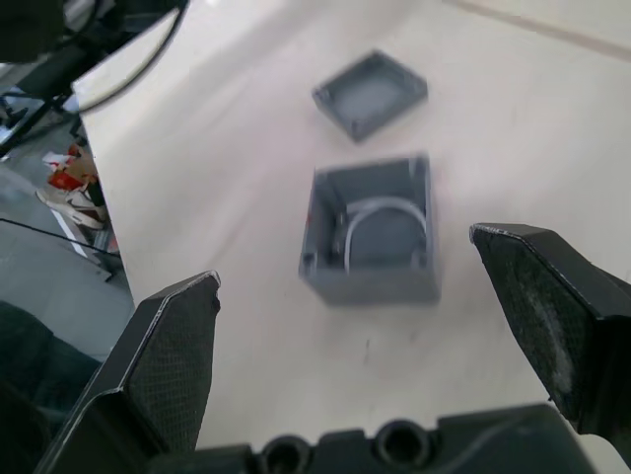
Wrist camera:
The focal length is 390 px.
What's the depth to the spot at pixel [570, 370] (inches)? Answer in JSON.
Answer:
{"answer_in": 3}
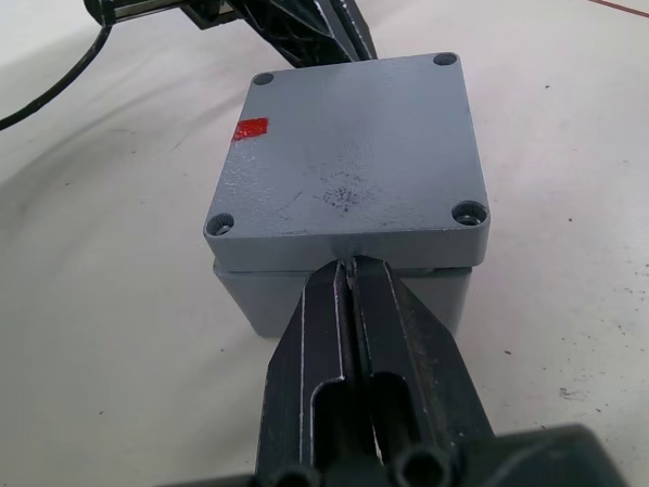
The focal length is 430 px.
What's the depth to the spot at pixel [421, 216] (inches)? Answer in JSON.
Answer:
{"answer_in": 4}
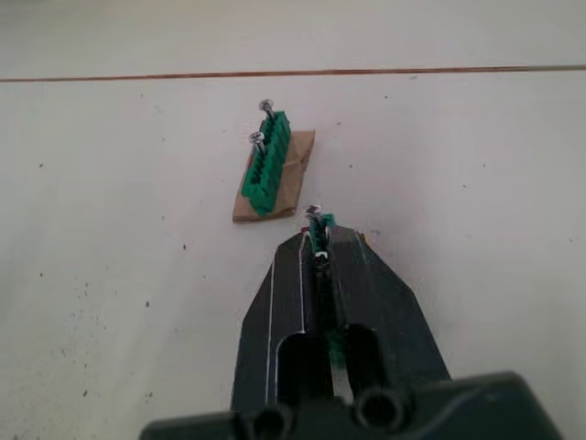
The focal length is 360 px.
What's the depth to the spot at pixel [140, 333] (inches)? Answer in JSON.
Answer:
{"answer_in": 5}
